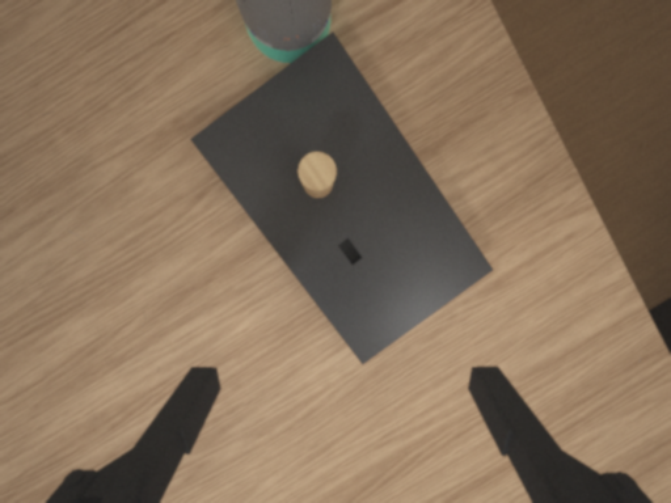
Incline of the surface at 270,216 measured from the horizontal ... 0°
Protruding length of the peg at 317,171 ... 1.7 inches
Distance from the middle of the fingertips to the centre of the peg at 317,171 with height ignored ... 3.6 inches
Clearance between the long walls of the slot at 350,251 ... 0.3 inches
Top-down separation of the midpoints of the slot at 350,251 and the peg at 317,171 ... 1.9 inches
